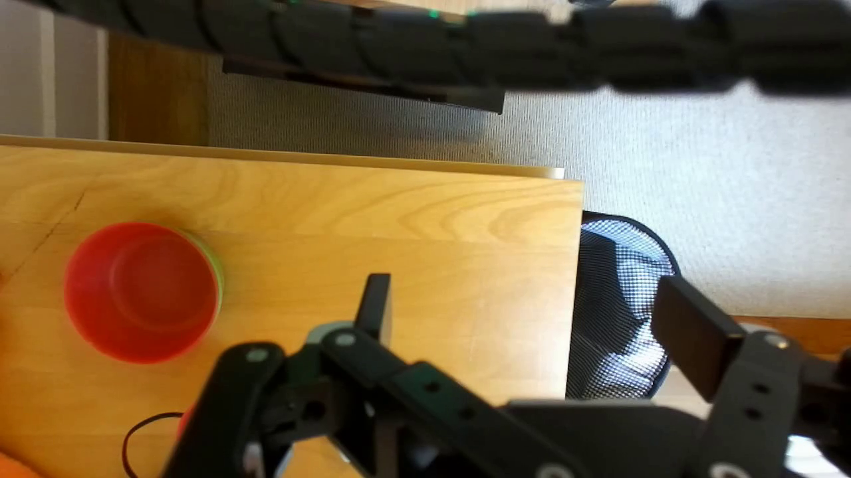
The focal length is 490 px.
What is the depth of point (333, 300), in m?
0.47
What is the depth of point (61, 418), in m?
0.46
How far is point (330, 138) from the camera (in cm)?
118.5
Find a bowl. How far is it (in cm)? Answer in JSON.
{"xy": [143, 293], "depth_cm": 44.3}
